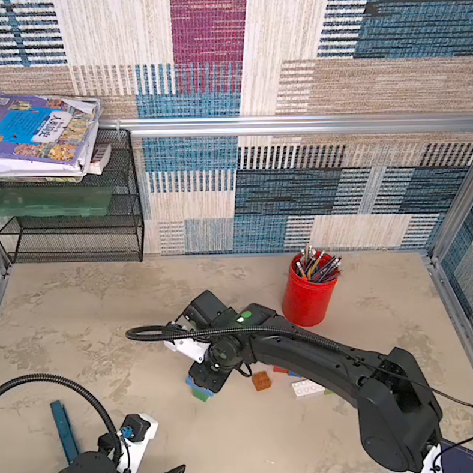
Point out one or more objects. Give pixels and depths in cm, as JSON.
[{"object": "pens in cup", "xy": [317, 266], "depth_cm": 104.0}, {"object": "black wire mesh shelf", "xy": [93, 215], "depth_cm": 96.1}, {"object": "stack of books", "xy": [7, 137], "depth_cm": 81.0}, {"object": "red pen cup", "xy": [312, 277], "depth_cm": 104.2}]
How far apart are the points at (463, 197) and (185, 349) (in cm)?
79.0
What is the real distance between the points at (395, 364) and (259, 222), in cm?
71.5
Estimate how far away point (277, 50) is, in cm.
85.7
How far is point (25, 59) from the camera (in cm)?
85.6
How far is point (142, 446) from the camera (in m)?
0.655
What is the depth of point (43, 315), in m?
1.136
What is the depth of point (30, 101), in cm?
88.6
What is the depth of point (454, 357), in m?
1.039
